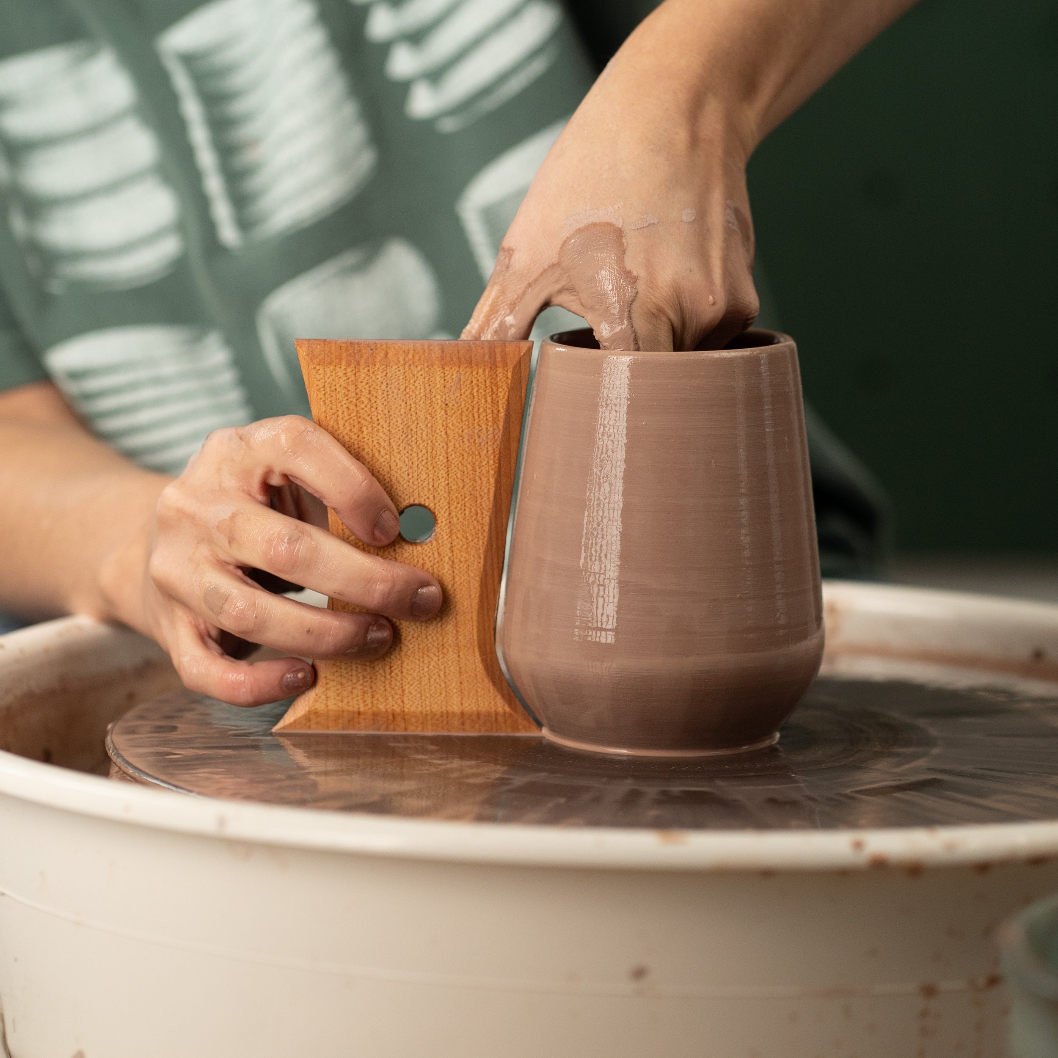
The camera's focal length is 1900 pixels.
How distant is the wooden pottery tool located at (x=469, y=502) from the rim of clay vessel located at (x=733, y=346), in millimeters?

That's roughly 102 millimeters.

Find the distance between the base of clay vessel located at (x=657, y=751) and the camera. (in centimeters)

The camera is 57.0 centimeters from the base of clay vessel located at (x=657, y=751).

